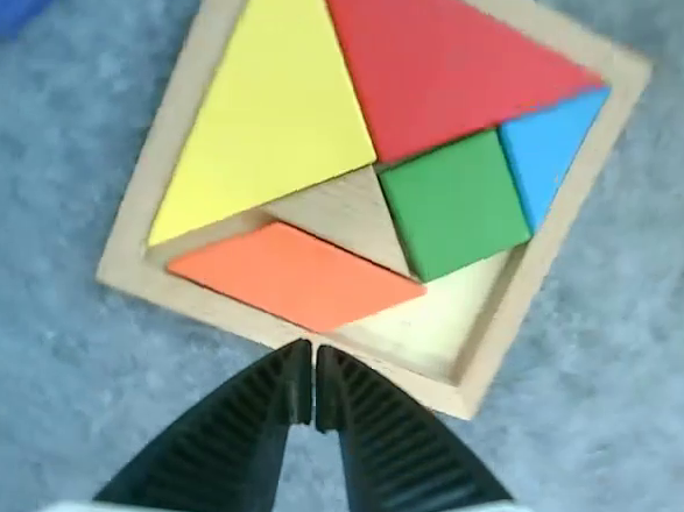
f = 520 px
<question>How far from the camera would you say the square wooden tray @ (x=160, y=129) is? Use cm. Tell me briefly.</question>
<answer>The square wooden tray @ (x=160, y=129) appears at a camera distance of 14.3 cm.</answer>
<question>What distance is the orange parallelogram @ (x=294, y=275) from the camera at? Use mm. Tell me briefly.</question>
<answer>In camera coordinates, the orange parallelogram @ (x=294, y=275) has a depth of 152 mm.</answer>
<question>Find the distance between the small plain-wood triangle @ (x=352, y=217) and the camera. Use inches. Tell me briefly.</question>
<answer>The small plain-wood triangle @ (x=352, y=217) lies at roughly 5.9 in from the camera.</answer>
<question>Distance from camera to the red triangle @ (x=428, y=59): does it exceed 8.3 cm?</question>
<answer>yep</answer>
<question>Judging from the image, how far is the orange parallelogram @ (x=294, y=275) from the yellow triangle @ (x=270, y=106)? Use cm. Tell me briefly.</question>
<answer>A string stretched from the orange parallelogram @ (x=294, y=275) to the yellow triangle @ (x=270, y=106) would measure 4.7 cm.</answer>
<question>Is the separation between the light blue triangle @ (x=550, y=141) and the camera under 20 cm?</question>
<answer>yep</answer>
